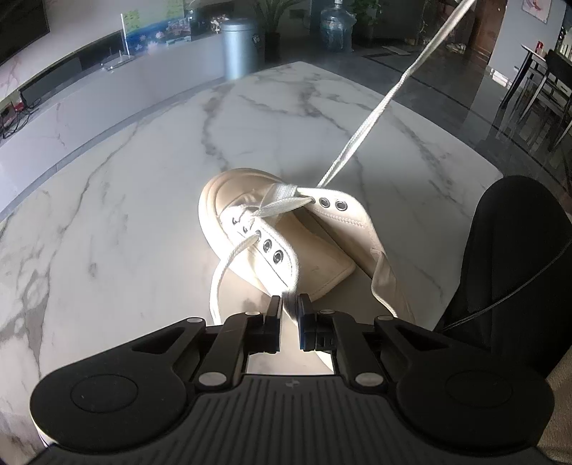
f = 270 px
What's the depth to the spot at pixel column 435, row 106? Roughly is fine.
Close to 1.41 m.
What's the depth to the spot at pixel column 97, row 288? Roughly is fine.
Close to 0.23 m.
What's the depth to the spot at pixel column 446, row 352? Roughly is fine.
Close to 0.06 m.
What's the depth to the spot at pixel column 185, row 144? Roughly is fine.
Close to 0.37 m.
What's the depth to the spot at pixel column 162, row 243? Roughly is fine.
Close to 0.27 m.
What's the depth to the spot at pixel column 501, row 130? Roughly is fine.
Close to 1.48 m.
